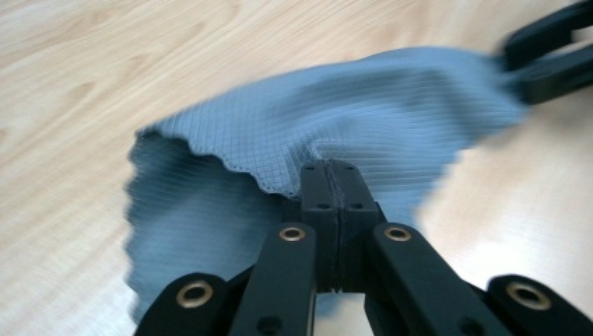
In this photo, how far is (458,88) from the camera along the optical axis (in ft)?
0.548

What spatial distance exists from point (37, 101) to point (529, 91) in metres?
0.284

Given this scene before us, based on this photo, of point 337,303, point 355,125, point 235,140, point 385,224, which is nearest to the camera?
point 385,224

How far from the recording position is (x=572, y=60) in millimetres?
159

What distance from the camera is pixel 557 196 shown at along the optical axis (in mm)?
152

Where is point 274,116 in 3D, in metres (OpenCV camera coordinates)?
(-0.010, -0.024, 0.142)

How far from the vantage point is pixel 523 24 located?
0.742 feet

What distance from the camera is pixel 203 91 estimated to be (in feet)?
0.601

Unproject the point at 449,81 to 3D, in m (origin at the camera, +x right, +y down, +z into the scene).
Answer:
(0.085, -0.048, 0.167)

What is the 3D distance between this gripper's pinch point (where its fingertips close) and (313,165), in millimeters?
9

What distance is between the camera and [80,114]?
0.172 meters

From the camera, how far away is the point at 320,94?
153mm

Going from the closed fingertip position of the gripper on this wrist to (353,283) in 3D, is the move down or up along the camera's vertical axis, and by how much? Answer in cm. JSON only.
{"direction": "down", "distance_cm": 2.3}

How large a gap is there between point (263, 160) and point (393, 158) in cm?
6.1

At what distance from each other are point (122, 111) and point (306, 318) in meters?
0.171

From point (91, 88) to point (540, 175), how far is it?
25.8 centimetres

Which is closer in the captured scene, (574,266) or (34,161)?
(574,266)

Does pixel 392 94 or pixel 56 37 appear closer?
pixel 392 94

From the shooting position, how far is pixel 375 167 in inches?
5.42

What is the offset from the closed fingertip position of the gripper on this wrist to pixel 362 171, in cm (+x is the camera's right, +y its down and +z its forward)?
(2.0, -0.6, 2.2)

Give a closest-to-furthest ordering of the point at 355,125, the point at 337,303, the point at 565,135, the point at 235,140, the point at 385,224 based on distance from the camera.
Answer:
the point at 385,224
the point at 337,303
the point at 235,140
the point at 355,125
the point at 565,135

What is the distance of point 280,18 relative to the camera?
222 mm

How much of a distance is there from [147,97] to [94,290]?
4.26 inches

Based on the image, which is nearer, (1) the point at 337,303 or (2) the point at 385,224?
(2) the point at 385,224

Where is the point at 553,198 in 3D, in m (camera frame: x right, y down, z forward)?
(0.129, 0.015, 0.151)

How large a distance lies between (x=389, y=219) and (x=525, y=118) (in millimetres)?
120

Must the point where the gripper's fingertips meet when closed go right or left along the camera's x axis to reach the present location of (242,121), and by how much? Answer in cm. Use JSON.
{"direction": "left", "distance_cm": 3.4}
